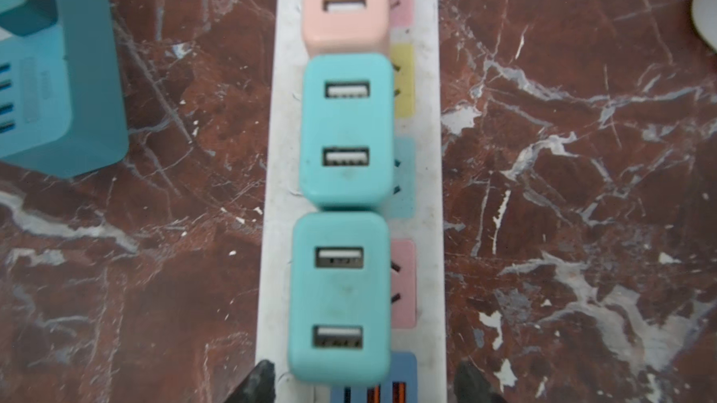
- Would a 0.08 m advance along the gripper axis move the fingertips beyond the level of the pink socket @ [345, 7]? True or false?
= true
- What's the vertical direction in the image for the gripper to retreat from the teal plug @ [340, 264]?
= down
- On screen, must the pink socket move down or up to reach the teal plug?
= down
